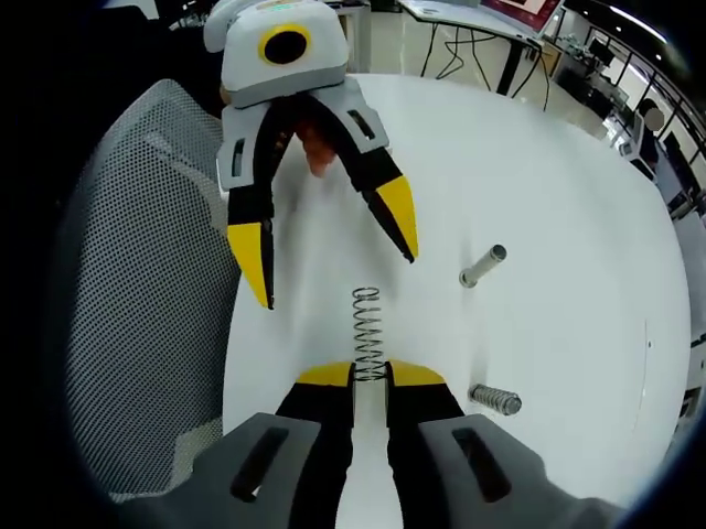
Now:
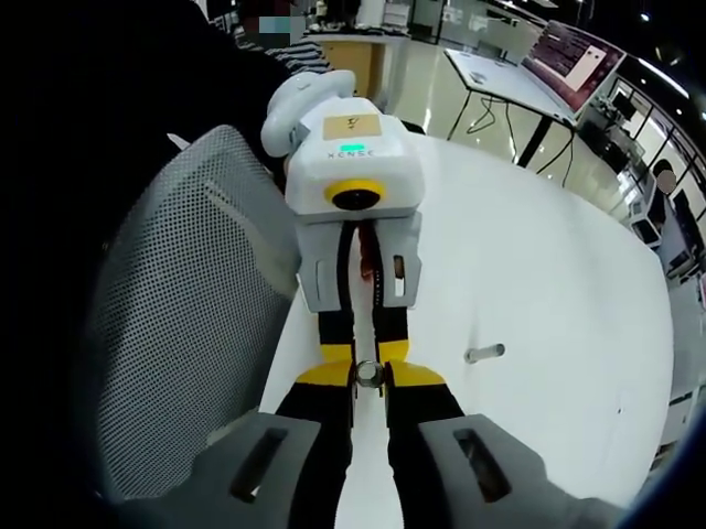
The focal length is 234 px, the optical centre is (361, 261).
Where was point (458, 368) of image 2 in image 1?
[454, 297]
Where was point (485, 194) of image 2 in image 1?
[457, 116]
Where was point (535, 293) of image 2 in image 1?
[532, 207]
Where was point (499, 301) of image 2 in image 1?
[491, 215]
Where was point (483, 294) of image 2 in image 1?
[471, 209]
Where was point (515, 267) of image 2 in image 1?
[503, 180]
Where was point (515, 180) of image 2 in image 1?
[489, 104]
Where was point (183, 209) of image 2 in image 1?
[132, 167]
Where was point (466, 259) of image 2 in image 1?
[443, 175]
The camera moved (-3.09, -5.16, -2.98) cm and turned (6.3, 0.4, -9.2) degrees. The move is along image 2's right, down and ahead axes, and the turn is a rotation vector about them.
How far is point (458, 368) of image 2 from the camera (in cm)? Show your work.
Same point in image 1: (454, 297)
Lens distortion: too large to triangulate
Depth ≈ 21.4 cm
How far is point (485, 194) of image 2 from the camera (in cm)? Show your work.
Same point in image 1: (457, 116)
Lens distortion: too large to triangulate
Depth ≈ 33.5 cm
